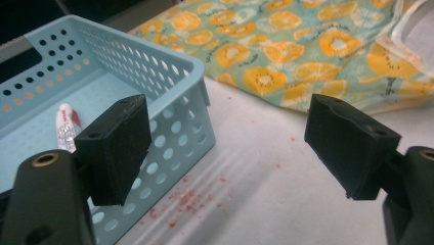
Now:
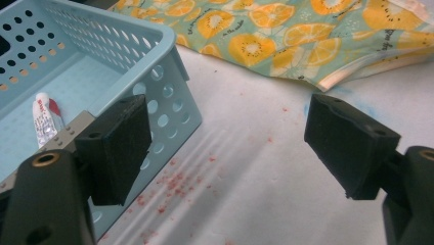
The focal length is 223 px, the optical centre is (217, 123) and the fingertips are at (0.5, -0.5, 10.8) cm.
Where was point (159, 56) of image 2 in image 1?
[190, 85]
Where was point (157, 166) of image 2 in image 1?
[171, 182]
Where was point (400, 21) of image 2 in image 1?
[400, 70]
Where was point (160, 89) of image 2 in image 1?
[185, 112]
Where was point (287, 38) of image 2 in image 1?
[297, 73]
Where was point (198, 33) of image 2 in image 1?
[215, 62]
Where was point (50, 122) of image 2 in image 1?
[71, 132]
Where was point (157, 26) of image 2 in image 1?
[184, 55]
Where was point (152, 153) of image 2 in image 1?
[168, 169]
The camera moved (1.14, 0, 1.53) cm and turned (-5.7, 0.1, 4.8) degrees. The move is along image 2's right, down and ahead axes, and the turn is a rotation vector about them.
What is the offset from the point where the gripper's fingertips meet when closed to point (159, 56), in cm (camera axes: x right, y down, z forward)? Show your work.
Match in image 1: (190, 85)
Lens distortion: small
Without the rotation = (190, 85) rotated by (5.7, -0.1, -4.8) degrees = (185, 64)
Disparity in x = 185 - 159 = 26 px
Pixels from centre = 185 - 217 = -32 px
Depth = (focal length * move right - pixels from centre * move ahead) / disparity = (223 * 1.14 - (-32) * 1.53) / 26 = (254.22 - (-48.96)) / 26 = 303.18 / 26 = 11.7 cm
Right of the camera = (x - centre x) * depth / focal length = (159 - 217) * 11.7 / 223 = -3.0 cm
Down from the camera = (y - centre y) * depth / focal length = (56 - 123) * 11.7 / 223 = -3.5 cm
From the fingertips = (right, down, depth) - fingertips = (-3.0, -3.5, 11.7) - (0.5, -0.5, 10.8) = (-3.5, -3.0, 0.9) cm
Between the fingers? no
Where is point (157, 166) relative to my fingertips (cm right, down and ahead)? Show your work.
Match in image 1: (171, 182)
Lens distortion: small
Without the rotation = (171, 182) rotated by (5.7, -0.1, -4.8) degrees = (176, 162)
Disparity in x = 176 - 157 = 19 px
Pixels from centre = 176 - 217 = -41 px
Depth = (focal length * move right - pixels from centre * move ahead) / disparity = (223 * 1.14 - (-41) * 1.53) / 19 = (254.22 - (-62.73)) / 19 = 316.95 / 19 = 16.7 cm
Right of the camera = (x - centre x) * depth / focal length = (157 - 217) * 16.7 / 223 = -4.5 cm
Down from the camera = (y - centre y) * depth / focal length = (166 - 123) * 16.7 / 223 = 3.2 cm
From the fingertips = (right, down, depth) - fingertips = (-4.5, 3.2, 16.7) - (0.5, -0.5, 10.8) = (-5.0, 3.7, 5.9) cm
Between the fingers? no
